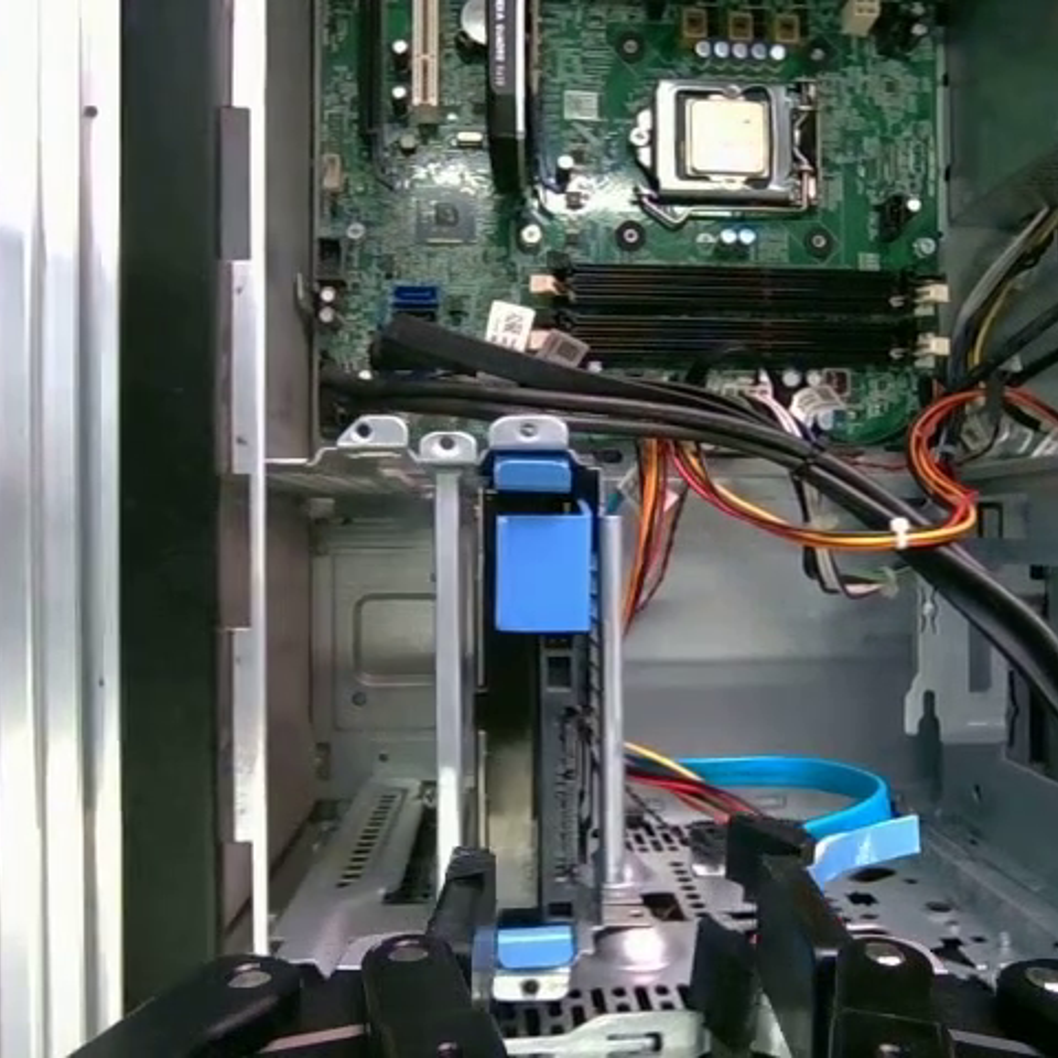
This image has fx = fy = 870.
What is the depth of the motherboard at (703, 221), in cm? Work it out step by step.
Real span ≈ 24.4 cm
Edge pixels: (316, 221), (937, 221)
Span in the image = 937 - 316 = 621 px
Distance from the camera = focal length · real span / span in the image = 870 · 24.4 / 621 = 34.2 cm
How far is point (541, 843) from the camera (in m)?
0.20
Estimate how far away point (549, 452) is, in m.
0.20
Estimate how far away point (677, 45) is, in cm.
33.9
